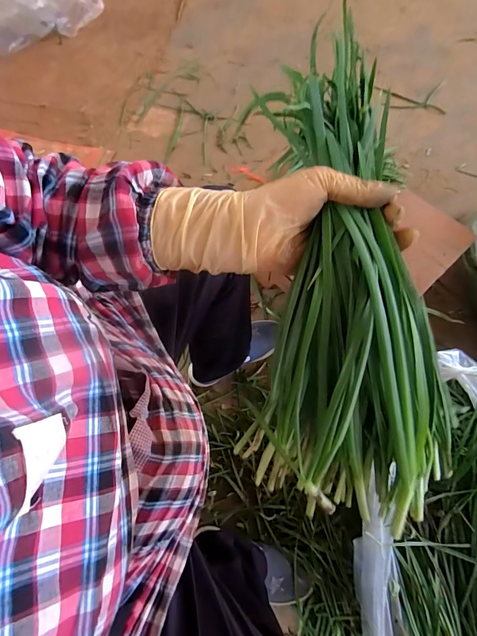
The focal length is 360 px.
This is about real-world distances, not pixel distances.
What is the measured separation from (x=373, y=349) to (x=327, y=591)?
659mm

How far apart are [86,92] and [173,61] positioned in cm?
34.2

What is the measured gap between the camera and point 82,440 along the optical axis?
22.9 cm

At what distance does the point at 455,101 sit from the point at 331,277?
136.8 cm

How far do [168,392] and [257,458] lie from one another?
0.47 metres

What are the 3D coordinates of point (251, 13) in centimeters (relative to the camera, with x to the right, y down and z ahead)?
(5.3, -123.0, 144.2)

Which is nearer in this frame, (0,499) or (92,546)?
(0,499)

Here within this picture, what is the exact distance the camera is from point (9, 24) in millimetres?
1298

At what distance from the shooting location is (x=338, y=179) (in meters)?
0.26

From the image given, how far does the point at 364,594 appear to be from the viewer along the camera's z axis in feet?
1.95

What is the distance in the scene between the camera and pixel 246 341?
711mm

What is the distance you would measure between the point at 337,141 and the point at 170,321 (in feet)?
1.09

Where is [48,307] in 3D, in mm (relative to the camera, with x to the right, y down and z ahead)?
(-118, -7, 224)

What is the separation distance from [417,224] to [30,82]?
1.43m

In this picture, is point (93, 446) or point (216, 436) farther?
point (216, 436)

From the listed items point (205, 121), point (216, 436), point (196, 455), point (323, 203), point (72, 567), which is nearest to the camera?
point (72, 567)

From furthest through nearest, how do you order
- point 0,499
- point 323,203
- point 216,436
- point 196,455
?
1. point 216,436
2. point 196,455
3. point 323,203
4. point 0,499

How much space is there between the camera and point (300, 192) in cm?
25.3

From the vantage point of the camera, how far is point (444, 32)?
1.37m

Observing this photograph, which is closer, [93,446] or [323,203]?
[93,446]

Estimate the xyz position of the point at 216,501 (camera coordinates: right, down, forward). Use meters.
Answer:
(-0.046, 0.389, 0.762)

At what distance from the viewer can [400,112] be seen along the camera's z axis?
118.5 cm

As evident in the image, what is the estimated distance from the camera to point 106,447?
236 mm
